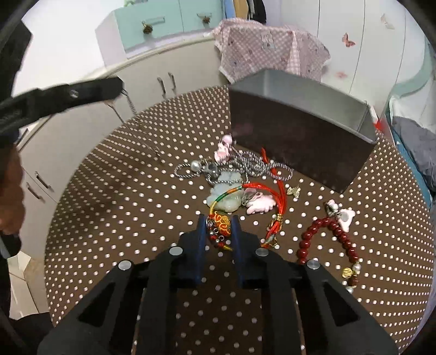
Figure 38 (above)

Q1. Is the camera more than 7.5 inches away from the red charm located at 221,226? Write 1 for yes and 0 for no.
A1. 0

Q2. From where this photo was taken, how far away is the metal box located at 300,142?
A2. around 5.2 inches

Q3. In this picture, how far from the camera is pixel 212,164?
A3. around 6.7 inches

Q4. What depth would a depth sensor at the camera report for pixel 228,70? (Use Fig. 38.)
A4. around 35.7 inches

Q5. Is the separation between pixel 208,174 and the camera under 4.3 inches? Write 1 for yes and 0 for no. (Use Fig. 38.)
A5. 0

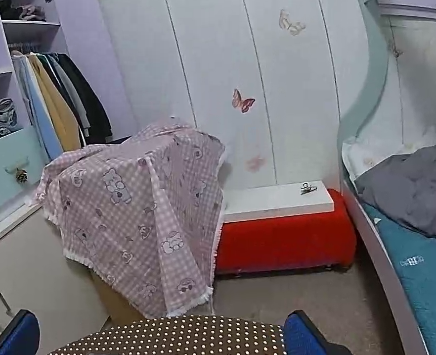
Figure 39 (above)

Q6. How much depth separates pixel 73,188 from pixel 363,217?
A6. around 7.5 inches

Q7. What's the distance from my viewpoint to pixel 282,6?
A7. around 55.1 inches

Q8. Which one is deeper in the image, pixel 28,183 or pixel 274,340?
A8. pixel 28,183

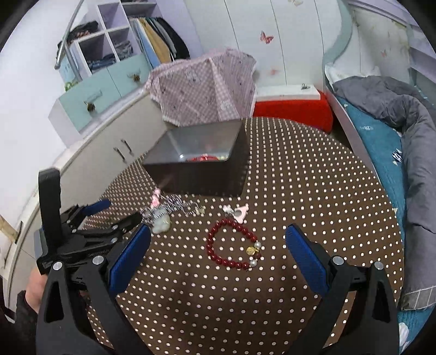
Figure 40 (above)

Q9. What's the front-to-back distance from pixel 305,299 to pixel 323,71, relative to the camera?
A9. around 38.1 inches

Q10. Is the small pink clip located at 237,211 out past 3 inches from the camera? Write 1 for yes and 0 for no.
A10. 1

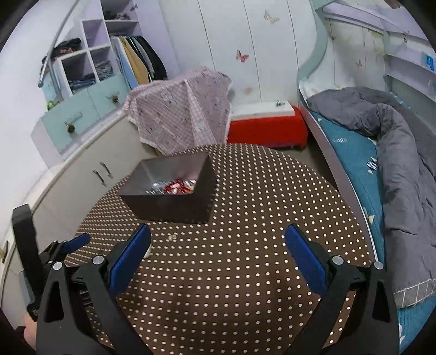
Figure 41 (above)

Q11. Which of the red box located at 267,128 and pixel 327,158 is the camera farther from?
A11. the red box located at 267,128

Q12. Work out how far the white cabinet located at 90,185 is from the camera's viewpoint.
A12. around 27.6 inches

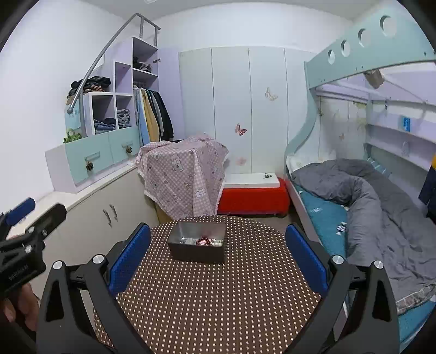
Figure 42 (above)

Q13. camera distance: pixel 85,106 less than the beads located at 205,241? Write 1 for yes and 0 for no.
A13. 0

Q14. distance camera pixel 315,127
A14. around 62.0 inches

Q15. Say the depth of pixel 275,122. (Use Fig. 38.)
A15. around 5.3 inches

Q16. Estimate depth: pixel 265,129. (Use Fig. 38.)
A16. around 5.8 inches

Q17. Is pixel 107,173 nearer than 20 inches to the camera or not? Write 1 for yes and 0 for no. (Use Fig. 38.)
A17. 1

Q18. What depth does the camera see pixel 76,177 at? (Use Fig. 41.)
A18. around 24.4 inches

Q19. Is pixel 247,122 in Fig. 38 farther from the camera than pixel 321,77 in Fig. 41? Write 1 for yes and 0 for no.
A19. 0

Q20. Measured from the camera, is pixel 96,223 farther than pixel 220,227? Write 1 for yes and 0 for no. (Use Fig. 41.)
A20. 1

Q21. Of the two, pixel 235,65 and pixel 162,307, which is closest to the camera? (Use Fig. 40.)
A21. pixel 162,307

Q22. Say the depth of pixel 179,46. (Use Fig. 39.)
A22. around 60.3 inches

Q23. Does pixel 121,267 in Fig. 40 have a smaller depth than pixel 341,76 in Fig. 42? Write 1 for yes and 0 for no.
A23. 1

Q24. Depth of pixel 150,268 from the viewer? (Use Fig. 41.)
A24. around 8.1 inches

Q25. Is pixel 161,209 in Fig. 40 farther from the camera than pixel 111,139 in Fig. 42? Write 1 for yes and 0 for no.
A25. 0

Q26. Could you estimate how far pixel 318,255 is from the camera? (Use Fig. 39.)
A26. around 57.0 inches

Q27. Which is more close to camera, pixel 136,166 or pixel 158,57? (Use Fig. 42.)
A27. pixel 136,166

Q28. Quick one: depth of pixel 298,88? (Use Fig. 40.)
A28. around 47.2 inches

